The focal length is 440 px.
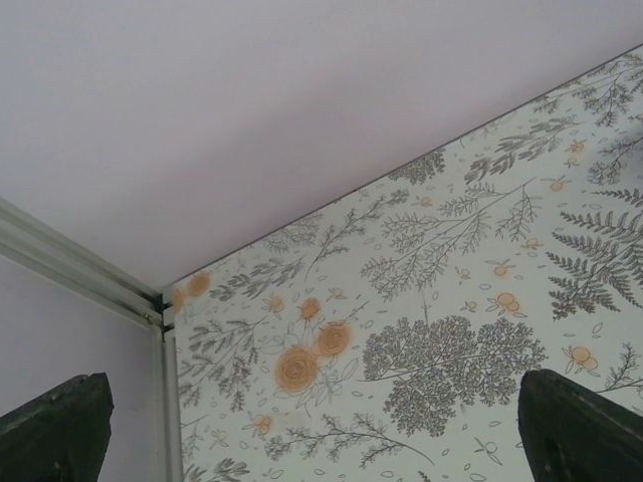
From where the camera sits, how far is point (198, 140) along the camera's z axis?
0.374 meters

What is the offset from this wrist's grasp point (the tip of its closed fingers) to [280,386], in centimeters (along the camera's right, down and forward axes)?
(-3.3, 8.9, 27.4)

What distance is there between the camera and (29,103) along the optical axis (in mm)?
309

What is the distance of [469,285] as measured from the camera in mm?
350

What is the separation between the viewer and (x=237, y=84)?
34.5 cm

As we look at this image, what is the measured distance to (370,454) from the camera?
315 mm

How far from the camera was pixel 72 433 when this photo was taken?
80mm

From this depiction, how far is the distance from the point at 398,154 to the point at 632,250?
0.708 ft

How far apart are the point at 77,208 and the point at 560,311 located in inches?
16.19

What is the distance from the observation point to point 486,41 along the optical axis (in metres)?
0.372

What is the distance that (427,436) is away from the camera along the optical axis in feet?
1.004

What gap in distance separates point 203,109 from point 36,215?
0.187 meters

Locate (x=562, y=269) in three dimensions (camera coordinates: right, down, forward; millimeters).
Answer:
(178, 21, 328)

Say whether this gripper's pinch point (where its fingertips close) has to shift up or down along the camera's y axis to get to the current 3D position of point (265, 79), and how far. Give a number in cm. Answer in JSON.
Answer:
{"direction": "up", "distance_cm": 16.4}

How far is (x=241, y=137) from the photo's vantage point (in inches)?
15.08

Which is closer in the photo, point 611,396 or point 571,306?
point 611,396

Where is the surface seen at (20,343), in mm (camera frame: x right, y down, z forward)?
(-243, 83, 338)

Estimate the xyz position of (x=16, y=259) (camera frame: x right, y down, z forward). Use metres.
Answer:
(-0.270, 0.017, 0.371)

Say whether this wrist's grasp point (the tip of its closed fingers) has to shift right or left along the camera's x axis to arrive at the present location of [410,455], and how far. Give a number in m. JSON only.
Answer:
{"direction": "right", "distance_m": 0.064}

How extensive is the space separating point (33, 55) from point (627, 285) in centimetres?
43.5

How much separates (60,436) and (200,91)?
0.310 m

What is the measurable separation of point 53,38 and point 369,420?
347mm

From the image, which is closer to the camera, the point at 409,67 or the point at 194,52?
the point at 194,52

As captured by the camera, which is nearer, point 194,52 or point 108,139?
point 194,52

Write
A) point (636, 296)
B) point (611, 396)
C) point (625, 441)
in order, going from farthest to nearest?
1. point (636, 296)
2. point (611, 396)
3. point (625, 441)

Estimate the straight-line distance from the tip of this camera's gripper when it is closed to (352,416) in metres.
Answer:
0.259

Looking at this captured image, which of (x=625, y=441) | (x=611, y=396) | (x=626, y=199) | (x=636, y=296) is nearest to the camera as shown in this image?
(x=625, y=441)
